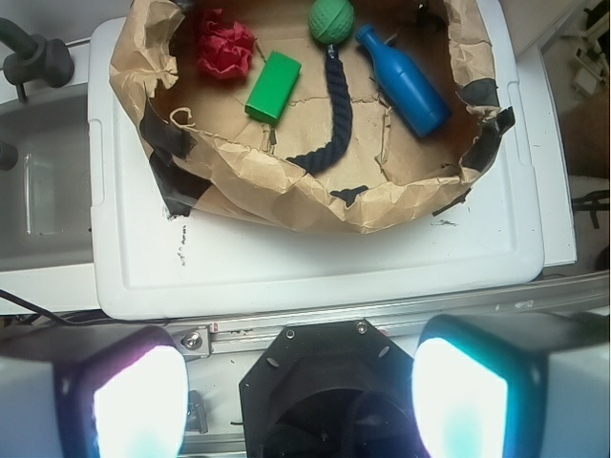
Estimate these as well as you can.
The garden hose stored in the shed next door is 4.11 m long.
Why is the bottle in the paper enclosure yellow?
It isn't yellow; the bottle is blue.

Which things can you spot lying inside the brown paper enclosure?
Crumpled red item, green block, ball with rope, blue bottle

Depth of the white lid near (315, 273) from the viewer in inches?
11.5 in

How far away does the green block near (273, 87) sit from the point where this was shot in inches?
10.9 in

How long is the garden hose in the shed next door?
4.11 m

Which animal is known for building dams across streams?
The beaver

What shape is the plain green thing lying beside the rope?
It is a rectangular block with flat sides.

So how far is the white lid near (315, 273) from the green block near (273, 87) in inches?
6.8 in

